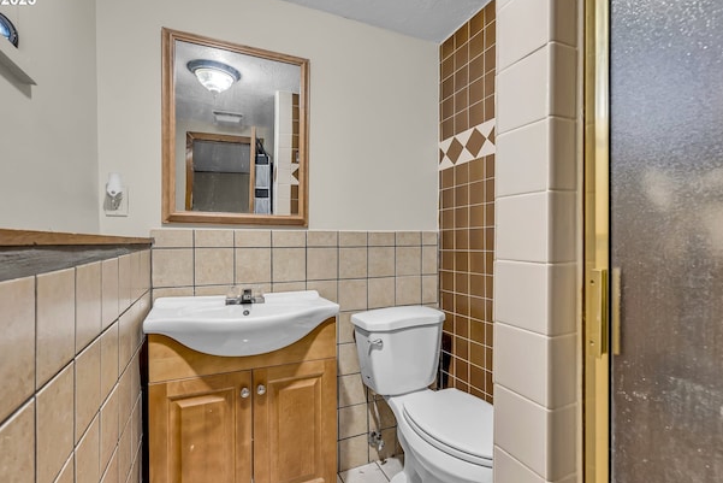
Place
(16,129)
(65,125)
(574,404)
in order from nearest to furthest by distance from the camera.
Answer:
1. (574,404)
2. (16,129)
3. (65,125)

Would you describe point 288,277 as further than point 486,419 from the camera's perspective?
Yes

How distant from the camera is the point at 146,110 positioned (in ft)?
4.63

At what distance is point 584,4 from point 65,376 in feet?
3.23

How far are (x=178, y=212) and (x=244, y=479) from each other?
1.04m

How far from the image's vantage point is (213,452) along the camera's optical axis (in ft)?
3.87

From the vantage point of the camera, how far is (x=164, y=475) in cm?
112

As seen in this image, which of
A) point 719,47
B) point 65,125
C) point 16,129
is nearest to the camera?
point 719,47

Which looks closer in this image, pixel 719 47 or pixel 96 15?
pixel 719 47

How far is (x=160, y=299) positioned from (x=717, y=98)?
63.7 inches

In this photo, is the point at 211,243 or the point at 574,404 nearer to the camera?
the point at 574,404

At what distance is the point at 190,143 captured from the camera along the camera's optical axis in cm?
149

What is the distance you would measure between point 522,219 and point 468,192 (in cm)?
113

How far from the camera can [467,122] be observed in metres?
1.72

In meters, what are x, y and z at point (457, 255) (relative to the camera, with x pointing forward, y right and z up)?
(1.76, 0.49, -0.07)

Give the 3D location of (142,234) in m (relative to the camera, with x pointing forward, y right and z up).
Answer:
(1.39, -0.87, 0.03)

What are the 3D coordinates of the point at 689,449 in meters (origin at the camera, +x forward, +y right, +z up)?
(0.45, 0.44, -0.28)

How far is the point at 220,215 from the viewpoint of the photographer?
150cm

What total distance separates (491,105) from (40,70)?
5.19 feet

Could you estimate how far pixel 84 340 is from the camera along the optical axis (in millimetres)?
568

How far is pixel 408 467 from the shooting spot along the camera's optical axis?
1.45 m

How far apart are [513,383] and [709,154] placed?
1.47 feet

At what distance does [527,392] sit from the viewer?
60 centimetres
